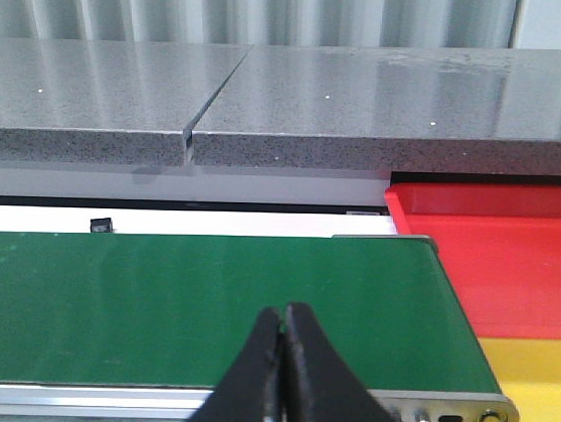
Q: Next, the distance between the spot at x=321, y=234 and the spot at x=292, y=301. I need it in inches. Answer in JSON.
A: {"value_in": 8.5}
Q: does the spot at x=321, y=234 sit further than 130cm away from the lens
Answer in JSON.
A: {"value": false}
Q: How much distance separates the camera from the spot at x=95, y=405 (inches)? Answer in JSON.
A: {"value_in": 9.8}
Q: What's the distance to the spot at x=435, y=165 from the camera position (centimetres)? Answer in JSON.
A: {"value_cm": 51.6}
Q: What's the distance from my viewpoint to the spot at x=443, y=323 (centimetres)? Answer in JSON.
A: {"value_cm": 29.0}
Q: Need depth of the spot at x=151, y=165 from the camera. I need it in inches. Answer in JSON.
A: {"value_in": 20.9}
